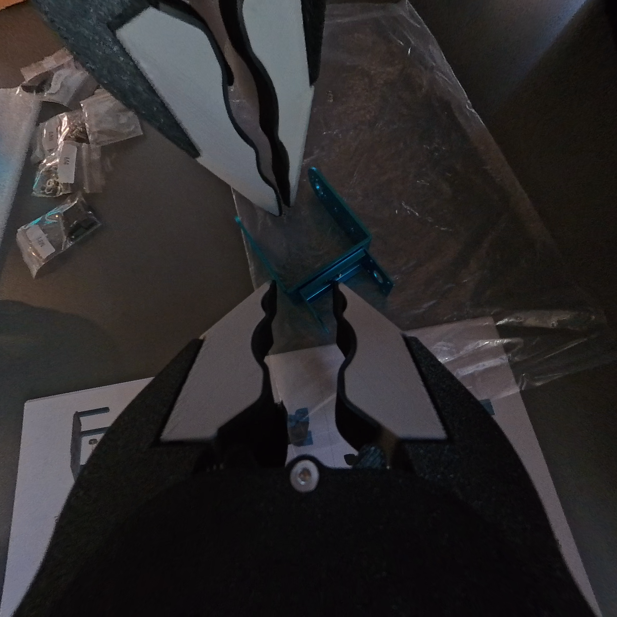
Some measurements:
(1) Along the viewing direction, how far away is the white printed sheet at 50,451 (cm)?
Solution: 15.4 cm
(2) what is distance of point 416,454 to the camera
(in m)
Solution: 0.059 m
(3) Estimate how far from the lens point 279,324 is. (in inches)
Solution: 6.2 in
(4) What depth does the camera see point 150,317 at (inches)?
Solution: 6.7 in
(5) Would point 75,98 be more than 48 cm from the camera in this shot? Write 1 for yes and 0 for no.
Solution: 0
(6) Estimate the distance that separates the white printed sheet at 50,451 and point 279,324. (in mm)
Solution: 156 mm
